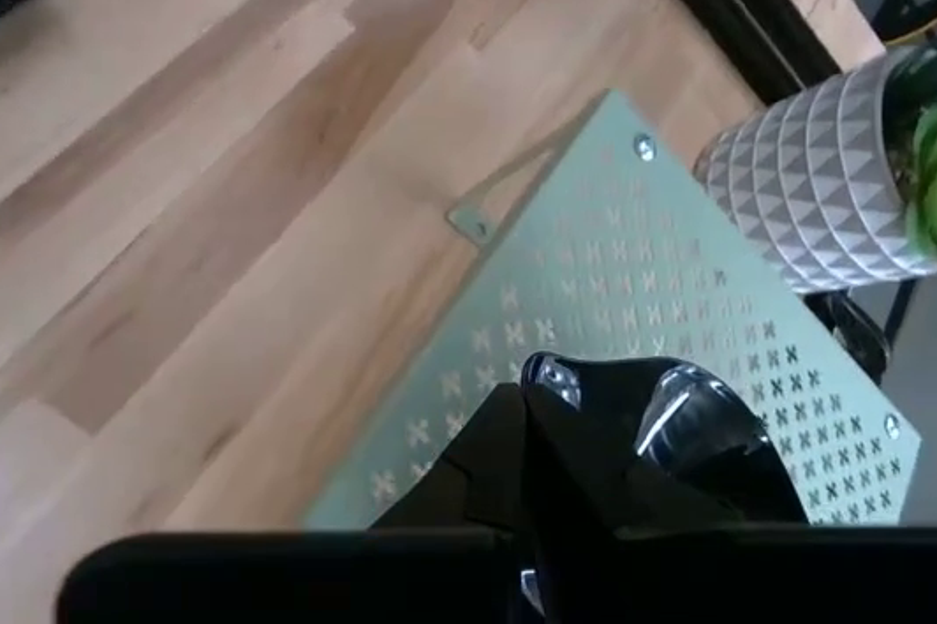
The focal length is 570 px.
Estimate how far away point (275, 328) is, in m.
0.269
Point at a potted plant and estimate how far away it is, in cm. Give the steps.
Pixel: (863, 180)
Edge pixels: (860, 67), (866, 282)
Size in pixels = sqrt((866 - 860)^2 + (282 - 67)^2) = 215 px
Actual size: about 12.2 cm
Distance from the camera = focal length * actual size / size in pixels = 570 * 12.2 / 215 = 32.3 cm
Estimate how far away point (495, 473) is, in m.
0.069
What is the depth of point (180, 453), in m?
0.245
